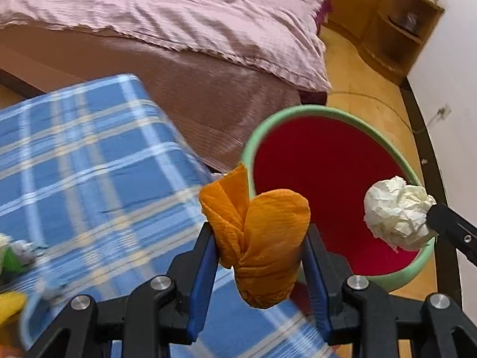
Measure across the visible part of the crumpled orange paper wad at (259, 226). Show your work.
Actual size ~ 5.5 cm
Edges: (227, 173), (294, 283)
Apparent size = sqrt((294 - 227)**2 + (283 - 173)**2) = 129 px
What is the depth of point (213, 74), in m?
0.66
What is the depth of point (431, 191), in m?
1.24
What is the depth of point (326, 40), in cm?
233.3
